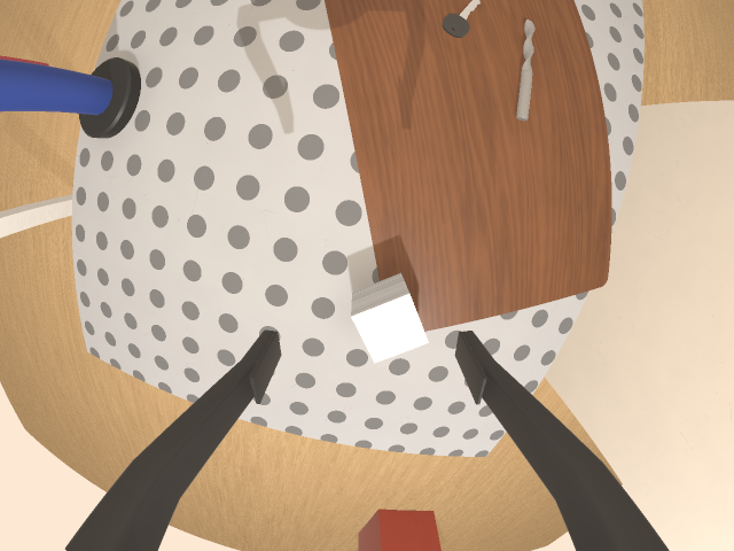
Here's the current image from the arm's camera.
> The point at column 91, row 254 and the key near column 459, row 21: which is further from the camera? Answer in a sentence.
The point at column 91, row 254 is the more distant one.
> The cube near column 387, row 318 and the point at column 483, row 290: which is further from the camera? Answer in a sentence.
The point at column 483, row 290 is the more distant one.
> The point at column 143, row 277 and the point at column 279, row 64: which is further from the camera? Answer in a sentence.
The point at column 143, row 277 is the more distant one.
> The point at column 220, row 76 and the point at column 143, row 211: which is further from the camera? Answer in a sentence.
The point at column 143, row 211 is the more distant one.
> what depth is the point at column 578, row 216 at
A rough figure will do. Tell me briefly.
Somewhere near 25 cm.
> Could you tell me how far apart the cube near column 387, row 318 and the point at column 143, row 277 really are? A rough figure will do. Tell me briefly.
approx 27 cm
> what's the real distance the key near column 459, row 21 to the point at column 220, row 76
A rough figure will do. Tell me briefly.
Looks like 22 cm.
